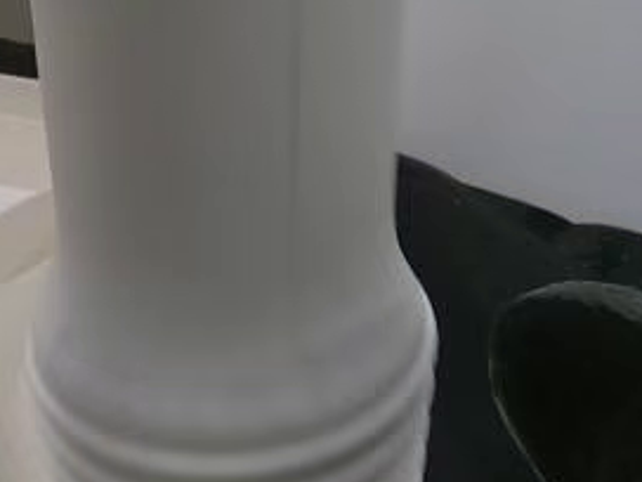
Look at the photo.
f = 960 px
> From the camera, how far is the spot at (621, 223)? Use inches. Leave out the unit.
18.9
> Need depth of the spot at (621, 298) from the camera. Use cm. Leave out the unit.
9.6
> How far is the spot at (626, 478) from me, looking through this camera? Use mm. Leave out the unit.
85
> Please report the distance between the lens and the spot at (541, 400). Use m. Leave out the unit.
0.098
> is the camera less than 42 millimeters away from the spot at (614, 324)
Nope.
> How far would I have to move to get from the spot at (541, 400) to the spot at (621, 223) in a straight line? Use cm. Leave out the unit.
40.0
